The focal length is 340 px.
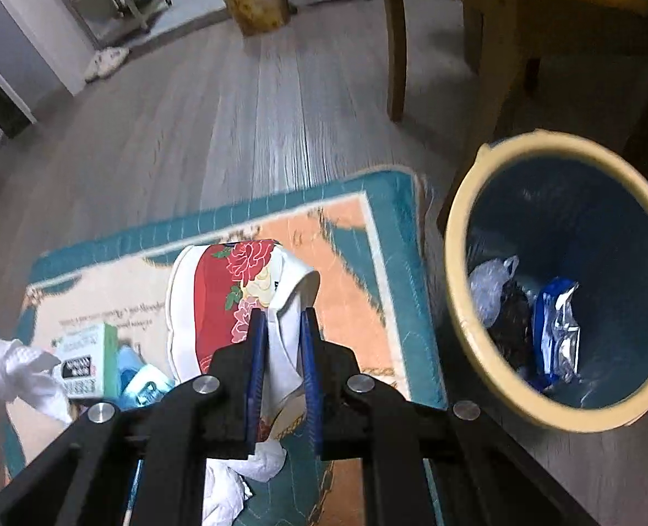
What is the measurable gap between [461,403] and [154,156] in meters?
0.93

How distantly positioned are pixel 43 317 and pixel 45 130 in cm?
154.7

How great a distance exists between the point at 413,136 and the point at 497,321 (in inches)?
16.49

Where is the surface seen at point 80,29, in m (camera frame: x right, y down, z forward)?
(-1.368, -1.335, 1.207)

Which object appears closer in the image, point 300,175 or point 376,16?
point 300,175

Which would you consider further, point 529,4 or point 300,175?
point 300,175

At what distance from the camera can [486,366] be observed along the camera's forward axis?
0.636ft

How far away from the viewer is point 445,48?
2.509ft

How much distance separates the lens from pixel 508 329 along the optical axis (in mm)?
384

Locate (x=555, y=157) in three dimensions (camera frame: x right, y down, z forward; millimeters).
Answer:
(231, -96, 263)

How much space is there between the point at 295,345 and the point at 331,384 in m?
0.04

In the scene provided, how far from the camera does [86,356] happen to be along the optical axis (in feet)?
0.82

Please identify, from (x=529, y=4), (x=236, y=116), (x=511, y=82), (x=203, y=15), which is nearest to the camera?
(x=529, y=4)

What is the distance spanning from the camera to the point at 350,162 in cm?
64.1

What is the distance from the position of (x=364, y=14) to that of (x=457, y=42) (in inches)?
14.94

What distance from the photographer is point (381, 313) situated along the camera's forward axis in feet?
0.84

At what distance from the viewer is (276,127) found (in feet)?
2.41

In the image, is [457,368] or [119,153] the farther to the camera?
[119,153]

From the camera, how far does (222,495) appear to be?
0.20 metres

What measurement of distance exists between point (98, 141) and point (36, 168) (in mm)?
444

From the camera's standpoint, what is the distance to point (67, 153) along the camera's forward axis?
973mm

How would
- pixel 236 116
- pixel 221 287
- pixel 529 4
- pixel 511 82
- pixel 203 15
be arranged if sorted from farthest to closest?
pixel 203 15 > pixel 236 116 > pixel 511 82 > pixel 529 4 > pixel 221 287

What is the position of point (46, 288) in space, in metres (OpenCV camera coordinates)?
(-0.374, 0.043, 0.346)
